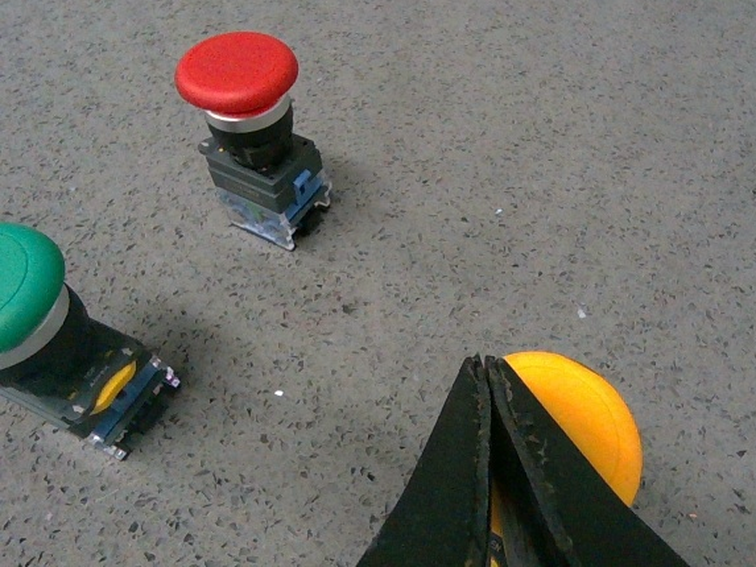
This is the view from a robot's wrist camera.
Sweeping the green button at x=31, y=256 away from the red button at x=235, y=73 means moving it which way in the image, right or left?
left

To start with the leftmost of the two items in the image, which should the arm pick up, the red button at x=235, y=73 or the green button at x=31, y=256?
the green button

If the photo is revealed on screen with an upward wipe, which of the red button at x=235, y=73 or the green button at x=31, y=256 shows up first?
the green button

